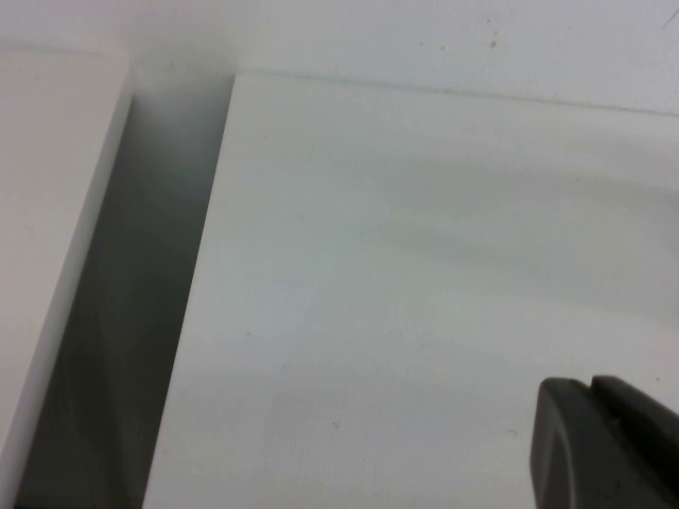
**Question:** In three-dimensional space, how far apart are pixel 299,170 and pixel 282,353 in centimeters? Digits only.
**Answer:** 17.7

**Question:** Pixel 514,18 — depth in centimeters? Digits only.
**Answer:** 54.9

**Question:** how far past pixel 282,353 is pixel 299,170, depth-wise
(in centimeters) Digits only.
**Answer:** 13.3

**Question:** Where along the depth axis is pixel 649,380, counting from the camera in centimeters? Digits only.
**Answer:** 34.5

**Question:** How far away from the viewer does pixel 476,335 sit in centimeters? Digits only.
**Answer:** 36.0

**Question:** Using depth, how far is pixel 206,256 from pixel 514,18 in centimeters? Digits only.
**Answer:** 34.7

